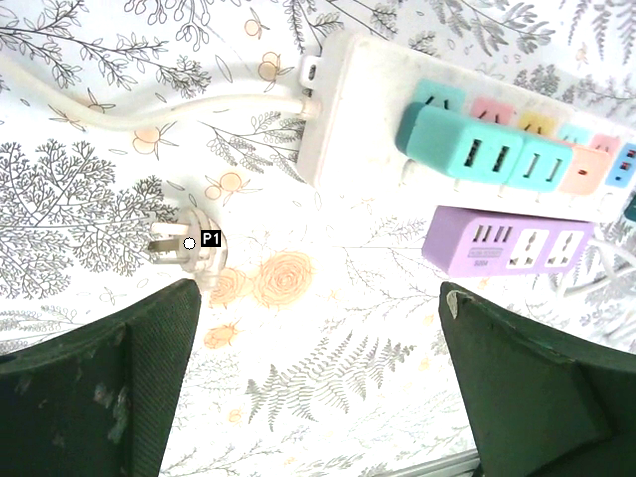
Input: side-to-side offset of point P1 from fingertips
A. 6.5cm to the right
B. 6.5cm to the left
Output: B
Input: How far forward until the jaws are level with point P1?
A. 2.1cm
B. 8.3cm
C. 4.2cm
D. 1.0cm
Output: C
